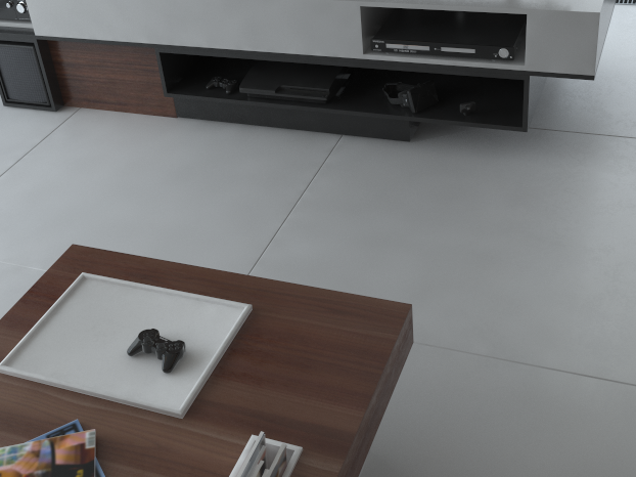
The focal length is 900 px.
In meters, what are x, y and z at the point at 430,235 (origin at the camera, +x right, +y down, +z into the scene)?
(0.31, -0.01, 2.53)

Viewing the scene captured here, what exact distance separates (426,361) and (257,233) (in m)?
0.71

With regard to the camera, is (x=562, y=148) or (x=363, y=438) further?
(x=562, y=148)

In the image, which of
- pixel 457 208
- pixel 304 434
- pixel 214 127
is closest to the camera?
pixel 304 434

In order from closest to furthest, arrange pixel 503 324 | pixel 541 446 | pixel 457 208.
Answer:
pixel 541 446
pixel 503 324
pixel 457 208

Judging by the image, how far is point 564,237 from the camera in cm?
247

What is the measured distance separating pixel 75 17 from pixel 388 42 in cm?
113

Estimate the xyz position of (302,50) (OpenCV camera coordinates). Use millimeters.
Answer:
(-50, -592, 2821)

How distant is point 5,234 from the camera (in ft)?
8.92

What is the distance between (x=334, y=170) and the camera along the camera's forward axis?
2.85 meters

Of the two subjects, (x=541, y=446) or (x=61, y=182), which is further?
(x=61, y=182)

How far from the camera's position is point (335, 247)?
2526 millimetres

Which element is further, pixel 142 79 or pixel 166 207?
pixel 142 79

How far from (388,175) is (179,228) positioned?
26.1 inches

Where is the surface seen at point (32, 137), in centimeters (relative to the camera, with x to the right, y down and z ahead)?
(-104, -36, 322)

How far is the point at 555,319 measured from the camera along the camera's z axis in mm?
2217

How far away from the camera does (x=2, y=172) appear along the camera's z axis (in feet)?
9.94

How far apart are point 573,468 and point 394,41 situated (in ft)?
4.49

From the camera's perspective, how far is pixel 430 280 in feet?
7.79

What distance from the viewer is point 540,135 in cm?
292

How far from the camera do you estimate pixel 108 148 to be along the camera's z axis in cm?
310

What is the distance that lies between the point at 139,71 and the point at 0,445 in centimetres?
187

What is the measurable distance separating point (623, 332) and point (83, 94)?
83.3 inches
